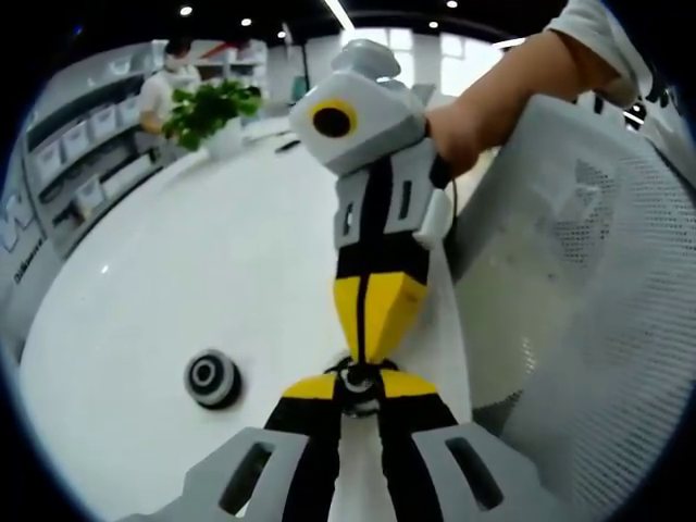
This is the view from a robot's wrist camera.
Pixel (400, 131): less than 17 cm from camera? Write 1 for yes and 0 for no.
1
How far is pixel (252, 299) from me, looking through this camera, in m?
approx. 0.192 m
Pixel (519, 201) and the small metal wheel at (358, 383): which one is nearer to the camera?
the small metal wheel at (358, 383)
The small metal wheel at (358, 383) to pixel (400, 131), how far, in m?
approx. 0.149 m
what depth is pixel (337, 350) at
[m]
approx. 0.155 m
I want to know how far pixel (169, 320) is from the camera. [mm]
approx. 174 mm
